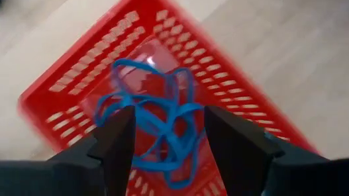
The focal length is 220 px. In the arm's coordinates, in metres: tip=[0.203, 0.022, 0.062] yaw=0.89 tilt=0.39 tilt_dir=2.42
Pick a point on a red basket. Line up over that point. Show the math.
Red basket: at (54, 107)
Where the gripper would land: (159, 106)
Gap right in the image ≈ -0.077 m
Gap up in the image ≈ 0.001 m
Image right, in the arm's axes = (cos(yaw), sin(yaw)) = (cos(0.89), sin(0.89)) = (0.629, 0.777)
Image up, in the arm's axes = (-sin(yaw), cos(yaw)) = (-0.777, 0.629)
Move = gap right · image right + gap up · image up = -0.077 · (0.629, 0.777) + 0.001 · (-0.777, 0.629) = (-0.049, -0.059) m
Target = tip + move = (0.203, 0.022) + (-0.049, -0.059) = (0.154, -0.037) m
Distance to move = √((-0.049)² + (-0.059)²) = 0.077 m
Already lined up (within 0.02 m)? 0.077 ≥ 0.02, so no
